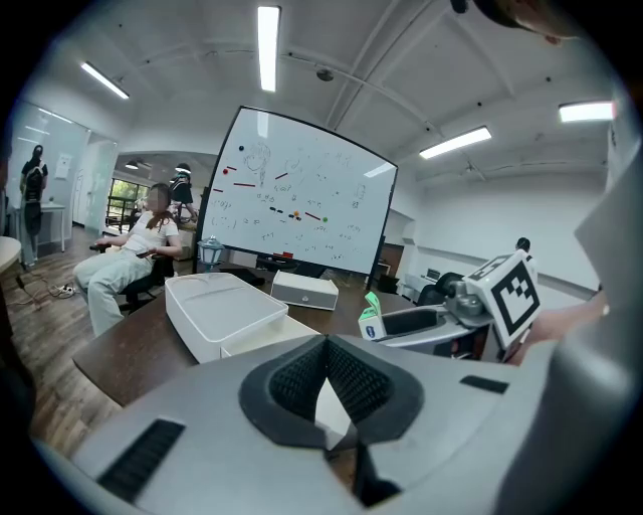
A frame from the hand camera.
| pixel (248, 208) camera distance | 813 mm |
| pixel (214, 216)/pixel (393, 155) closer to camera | pixel (214, 216) |
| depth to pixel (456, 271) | 2495 mm |
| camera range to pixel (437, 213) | 3042 mm |
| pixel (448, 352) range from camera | 112 mm |
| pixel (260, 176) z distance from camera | 794 mm |
